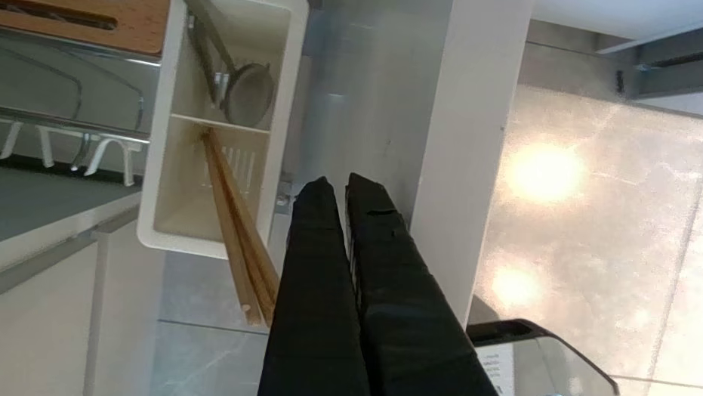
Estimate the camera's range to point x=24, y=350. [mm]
300 millimeters

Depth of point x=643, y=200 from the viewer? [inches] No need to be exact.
38 inches

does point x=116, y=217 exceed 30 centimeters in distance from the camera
yes

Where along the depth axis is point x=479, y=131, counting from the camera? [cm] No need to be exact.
12 centimeters

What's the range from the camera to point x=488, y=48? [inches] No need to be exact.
5 inches

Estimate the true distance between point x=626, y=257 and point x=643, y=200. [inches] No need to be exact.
4 inches

